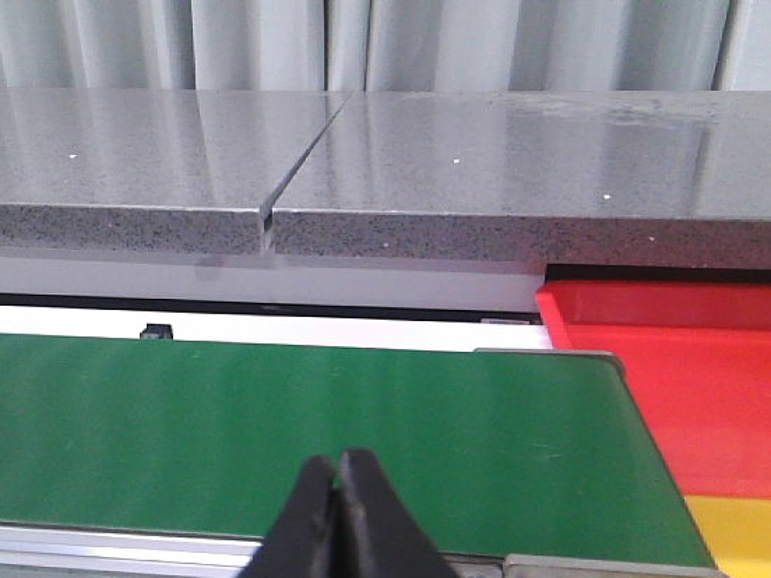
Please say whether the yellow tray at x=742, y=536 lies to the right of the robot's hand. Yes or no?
Yes
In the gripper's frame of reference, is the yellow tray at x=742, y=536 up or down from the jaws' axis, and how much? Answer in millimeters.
Down 143 millimeters
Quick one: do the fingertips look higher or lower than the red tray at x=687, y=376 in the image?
Lower
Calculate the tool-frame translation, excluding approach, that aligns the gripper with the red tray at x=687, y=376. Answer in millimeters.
Right 243 millimeters, down 137 millimeters
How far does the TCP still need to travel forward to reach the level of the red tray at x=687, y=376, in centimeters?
34.4 centimeters
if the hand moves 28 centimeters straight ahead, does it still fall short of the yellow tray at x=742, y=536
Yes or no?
No
